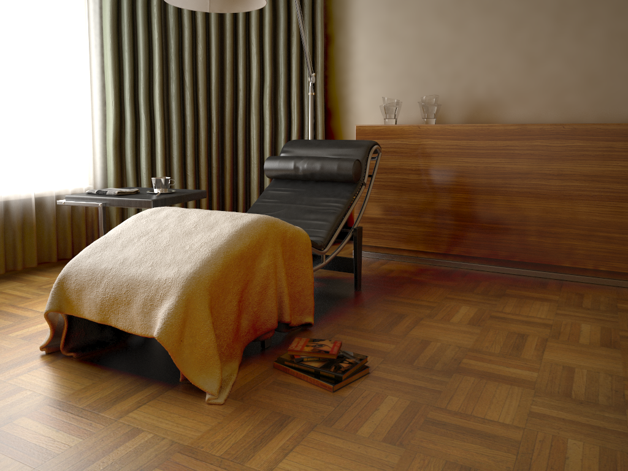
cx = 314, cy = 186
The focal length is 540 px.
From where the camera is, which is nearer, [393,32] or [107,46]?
[107,46]

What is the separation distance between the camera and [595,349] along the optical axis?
6.92 feet

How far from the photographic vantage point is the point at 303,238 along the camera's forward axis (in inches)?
91.6

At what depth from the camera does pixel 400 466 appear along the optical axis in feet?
4.44

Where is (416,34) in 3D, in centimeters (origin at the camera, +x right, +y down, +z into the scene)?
(73, -108, 384)

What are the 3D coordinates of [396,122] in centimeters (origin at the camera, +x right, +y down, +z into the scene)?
(56, -43, 368)

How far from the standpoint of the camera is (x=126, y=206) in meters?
2.59

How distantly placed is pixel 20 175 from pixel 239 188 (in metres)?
1.42

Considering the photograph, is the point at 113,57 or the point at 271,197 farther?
the point at 113,57

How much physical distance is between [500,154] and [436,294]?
97 centimetres

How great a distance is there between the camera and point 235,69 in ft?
12.8

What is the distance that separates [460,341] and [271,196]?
4.31ft

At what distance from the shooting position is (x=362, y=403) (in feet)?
5.48

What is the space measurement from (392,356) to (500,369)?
0.38 meters

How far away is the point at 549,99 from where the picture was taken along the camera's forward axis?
347 centimetres

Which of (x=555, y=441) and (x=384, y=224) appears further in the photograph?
(x=384, y=224)

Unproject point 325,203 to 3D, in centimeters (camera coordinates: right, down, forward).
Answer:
(6, 9, 284)

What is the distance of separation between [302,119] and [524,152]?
5.25 feet

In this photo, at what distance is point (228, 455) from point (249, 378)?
44 cm

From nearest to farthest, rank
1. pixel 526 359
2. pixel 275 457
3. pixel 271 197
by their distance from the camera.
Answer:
1. pixel 275 457
2. pixel 526 359
3. pixel 271 197

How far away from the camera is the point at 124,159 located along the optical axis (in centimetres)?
370

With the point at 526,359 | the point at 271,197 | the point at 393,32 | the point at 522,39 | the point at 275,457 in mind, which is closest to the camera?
the point at 275,457

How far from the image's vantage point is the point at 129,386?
1.77 m
